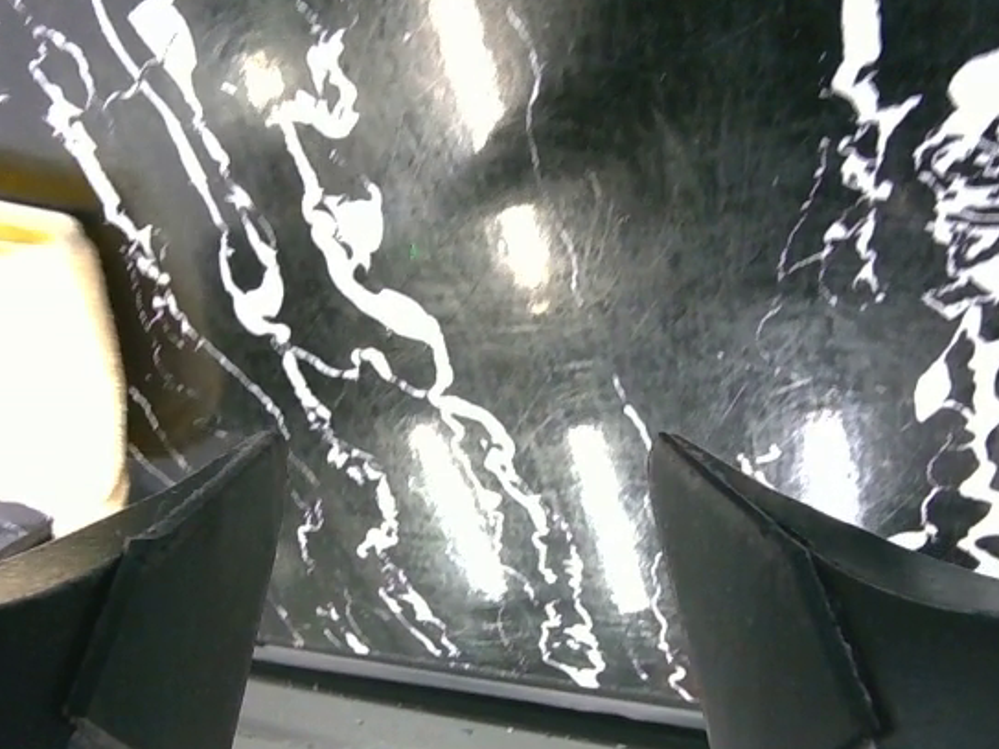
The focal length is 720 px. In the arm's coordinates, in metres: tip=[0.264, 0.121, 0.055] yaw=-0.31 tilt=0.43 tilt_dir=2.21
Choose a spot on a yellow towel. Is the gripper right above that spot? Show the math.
Yellow towel: pixel (2, 403)
Where the gripper would land: (530, 331)
Error right in the picture ≈ -0.193 m
Error up in the picture ≈ -0.063 m
Picture right, in the arm's axes = (cos(yaw), sin(yaw)) = (cos(-0.31), sin(-0.31)) = (0.952, -0.305)
Picture up, in the arm's axes = (-sin(yaw), cos(yaw)) = (0.305, 0.952)
Move = error right · picture right + error up · picture up = -0.193 · (0.952, -0.305) + (-0.063) · (0.305, 0.952) = (-0.203, -0.001) m
Target = tip + move = (0.264, 0.121) + (-0.203, -0.001) = (0.061, 0.120) m
Length of the move = √((-0.203)² + (-0.001)²) = 0.203 m
Lined up (within 0.02 m)? 0.203 ≥ 0.02, so no
